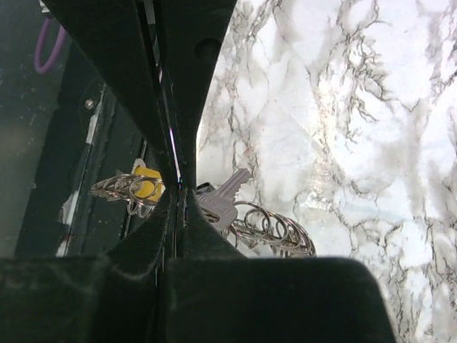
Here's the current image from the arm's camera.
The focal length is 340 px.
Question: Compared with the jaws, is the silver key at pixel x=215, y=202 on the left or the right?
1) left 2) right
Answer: 2) right

